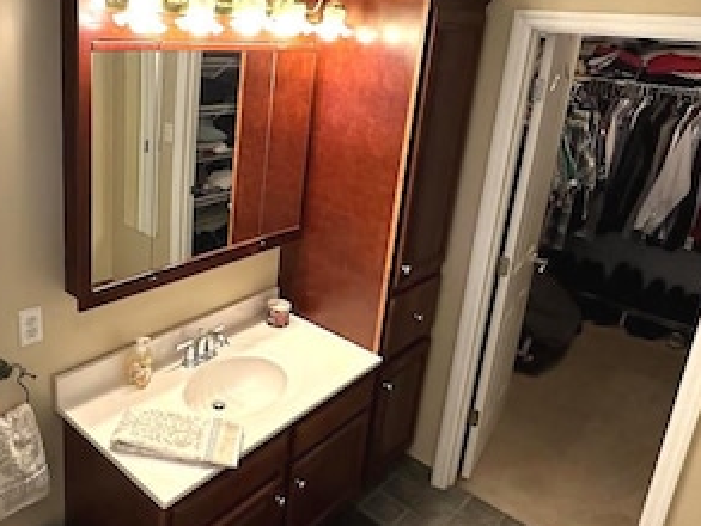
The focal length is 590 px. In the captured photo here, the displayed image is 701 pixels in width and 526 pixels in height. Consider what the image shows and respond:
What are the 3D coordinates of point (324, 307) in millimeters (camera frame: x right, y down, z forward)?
(-135, 168, 2499)

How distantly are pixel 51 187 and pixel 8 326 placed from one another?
1.37 ft

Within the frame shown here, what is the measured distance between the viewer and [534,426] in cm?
345

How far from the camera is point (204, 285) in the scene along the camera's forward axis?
7.26 ft

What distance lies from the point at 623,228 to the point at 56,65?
383cm

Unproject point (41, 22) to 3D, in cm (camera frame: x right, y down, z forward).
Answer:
(-81, -63, 137)

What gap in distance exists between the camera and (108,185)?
5.28ft

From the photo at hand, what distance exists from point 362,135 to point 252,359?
0.94m

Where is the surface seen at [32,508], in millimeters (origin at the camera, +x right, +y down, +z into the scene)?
(-1039, 789, 1853)

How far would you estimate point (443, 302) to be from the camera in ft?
8.89

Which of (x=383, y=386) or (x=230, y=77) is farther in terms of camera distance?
(x=383, y=386)

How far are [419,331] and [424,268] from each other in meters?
0.30

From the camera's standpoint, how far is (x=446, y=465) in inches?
114

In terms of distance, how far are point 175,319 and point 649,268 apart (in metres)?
3.45

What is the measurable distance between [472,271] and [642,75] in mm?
2242

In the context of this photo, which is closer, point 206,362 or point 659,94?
point 206,362

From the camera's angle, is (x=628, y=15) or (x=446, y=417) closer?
(x=628, y=15)

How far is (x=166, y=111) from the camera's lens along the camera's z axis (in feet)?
5.68

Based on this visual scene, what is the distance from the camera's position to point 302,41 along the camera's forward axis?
2104 mm

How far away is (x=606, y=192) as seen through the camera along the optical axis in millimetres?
4248

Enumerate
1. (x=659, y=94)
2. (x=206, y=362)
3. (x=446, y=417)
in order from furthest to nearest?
(x=659, y=94), (x=446, y=417), (x=206, y=362)

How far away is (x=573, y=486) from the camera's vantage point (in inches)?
122

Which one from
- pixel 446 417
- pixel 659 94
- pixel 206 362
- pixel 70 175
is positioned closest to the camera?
pixel 70 175
